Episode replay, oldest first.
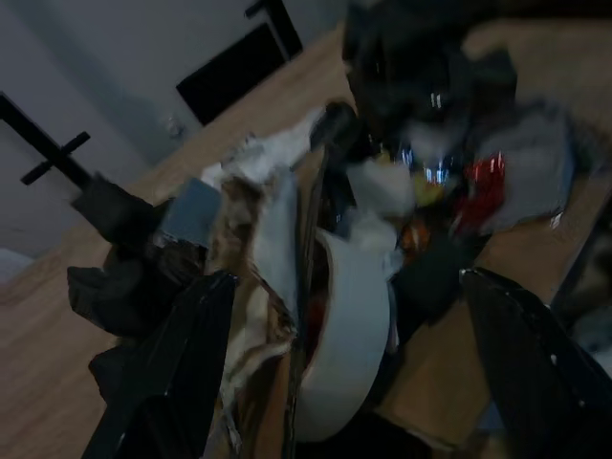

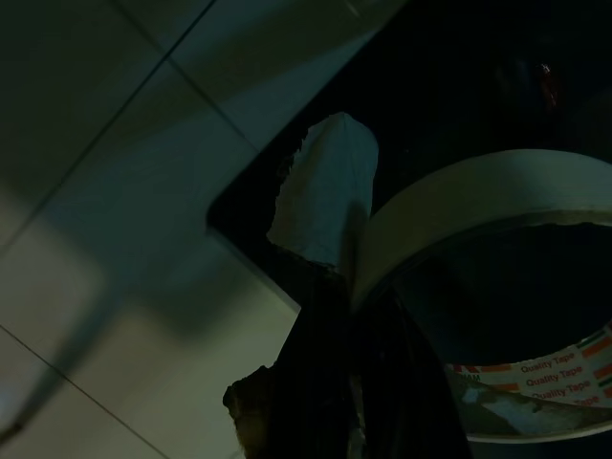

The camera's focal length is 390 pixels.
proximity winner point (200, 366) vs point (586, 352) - Point (586, 352).
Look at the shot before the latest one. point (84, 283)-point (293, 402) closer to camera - Point (293, 402).
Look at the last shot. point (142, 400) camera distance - 88.3cm.
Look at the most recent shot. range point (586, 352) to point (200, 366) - 86.9cm.
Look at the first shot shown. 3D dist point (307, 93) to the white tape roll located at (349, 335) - 44.3cm.
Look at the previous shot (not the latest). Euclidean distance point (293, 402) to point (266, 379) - 1.2cm.
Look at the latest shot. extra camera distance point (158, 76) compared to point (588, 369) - 58.0cm.
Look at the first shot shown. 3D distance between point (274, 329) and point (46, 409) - 29.9cm.
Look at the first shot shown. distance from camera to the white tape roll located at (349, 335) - 12.0cm.
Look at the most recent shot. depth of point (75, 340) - 83.6cm.
